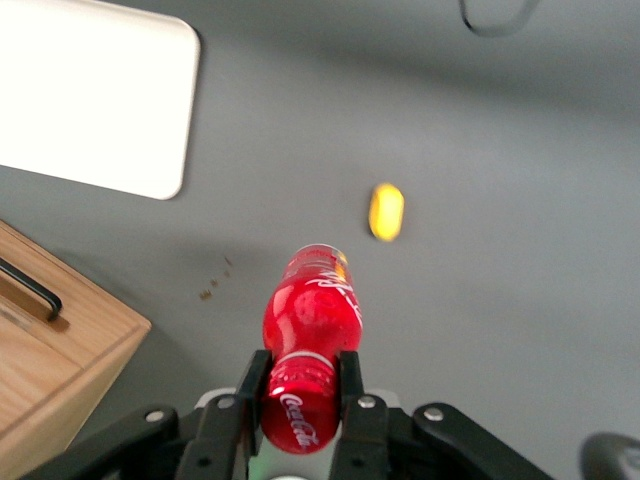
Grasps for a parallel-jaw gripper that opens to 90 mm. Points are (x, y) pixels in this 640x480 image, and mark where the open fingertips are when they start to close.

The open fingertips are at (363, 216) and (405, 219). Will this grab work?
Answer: Yes

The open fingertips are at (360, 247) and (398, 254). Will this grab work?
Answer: No

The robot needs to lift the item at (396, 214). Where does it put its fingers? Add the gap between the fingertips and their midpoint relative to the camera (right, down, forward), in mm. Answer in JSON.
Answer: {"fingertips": [[365, 209], [405, 214]], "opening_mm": 63, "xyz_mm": [94, -44, 603]}

